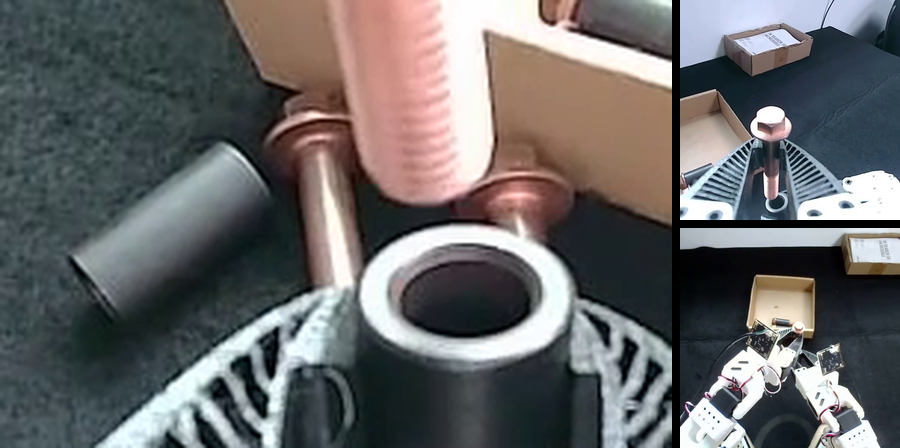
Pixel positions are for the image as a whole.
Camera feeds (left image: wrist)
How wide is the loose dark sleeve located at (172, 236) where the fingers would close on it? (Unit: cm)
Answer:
Roughly 1.8 cm.
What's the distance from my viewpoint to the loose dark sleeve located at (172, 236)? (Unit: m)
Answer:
Depth: 0.252 m.
